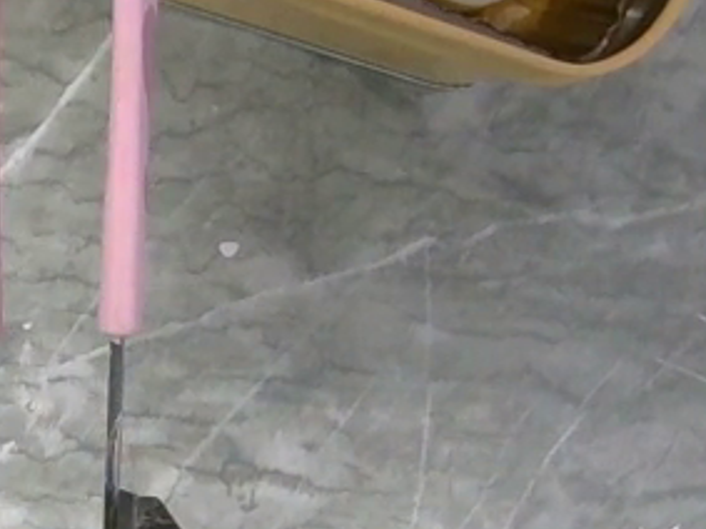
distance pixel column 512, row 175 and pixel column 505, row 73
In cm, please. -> about 5.4 centimeters
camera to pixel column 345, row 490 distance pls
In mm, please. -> about 261 millimeters
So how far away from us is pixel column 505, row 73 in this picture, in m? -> about 0.210 meters
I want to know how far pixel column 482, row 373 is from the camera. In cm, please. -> about 26.7 centimeters
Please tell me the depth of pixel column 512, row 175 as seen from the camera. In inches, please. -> about 10.3 inches
